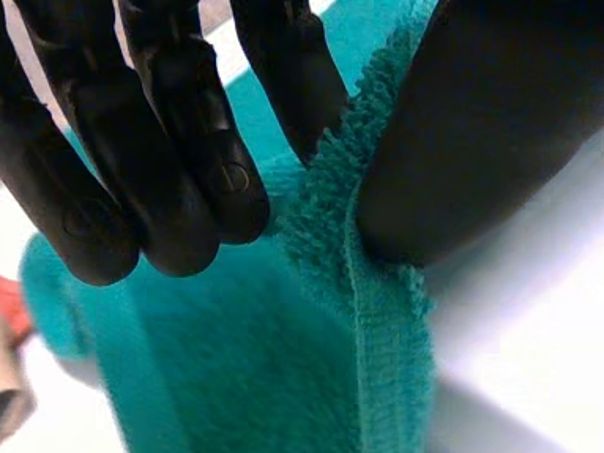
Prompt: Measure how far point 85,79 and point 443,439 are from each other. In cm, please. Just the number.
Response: 12.1

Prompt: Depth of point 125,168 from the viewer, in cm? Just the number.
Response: 11.7

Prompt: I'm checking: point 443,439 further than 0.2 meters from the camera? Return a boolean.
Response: false

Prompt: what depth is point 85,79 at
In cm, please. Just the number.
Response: 11.8

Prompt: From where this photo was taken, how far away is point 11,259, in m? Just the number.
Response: 0.416

